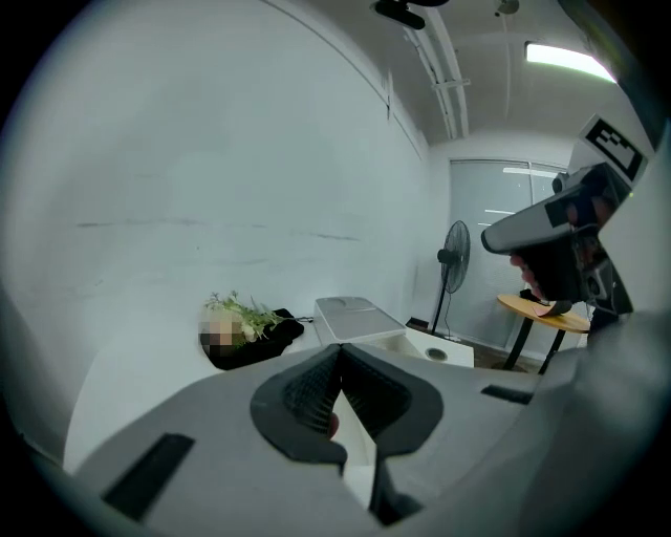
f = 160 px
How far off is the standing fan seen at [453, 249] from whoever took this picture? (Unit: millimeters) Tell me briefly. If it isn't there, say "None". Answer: In camera coordinates, the standing fan seen at [453, 249] has a depth of 1531 mm.
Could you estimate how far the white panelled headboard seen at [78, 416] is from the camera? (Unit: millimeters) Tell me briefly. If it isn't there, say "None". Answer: None
